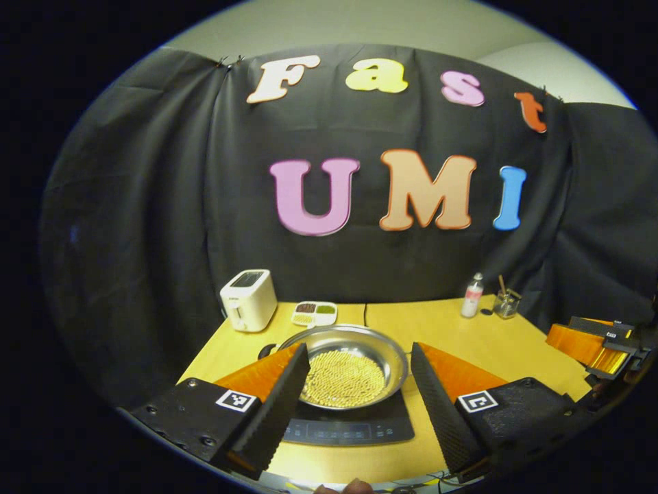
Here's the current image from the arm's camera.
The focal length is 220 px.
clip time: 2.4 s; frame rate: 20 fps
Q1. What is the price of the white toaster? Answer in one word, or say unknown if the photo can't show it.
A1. Unknown

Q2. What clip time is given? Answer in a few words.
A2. 2.4 s

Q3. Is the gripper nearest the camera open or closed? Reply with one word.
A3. Open

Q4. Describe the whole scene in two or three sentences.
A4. A gripper with black and orange fingers reaches over a yellow tabletop, where a metal pan of small yellowish beans or grains sits on a black cooktop. A white toaster, a small divided dish, a bottle and a holder with utensils stand further back. Behind them, large colourful letters spelling "Fast UMI" hang on a black curtain.

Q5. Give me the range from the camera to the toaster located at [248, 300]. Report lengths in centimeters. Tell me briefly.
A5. Its depth is about 60.1 cm.

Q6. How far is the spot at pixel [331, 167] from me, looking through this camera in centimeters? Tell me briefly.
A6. Maybe 68.8 cm.

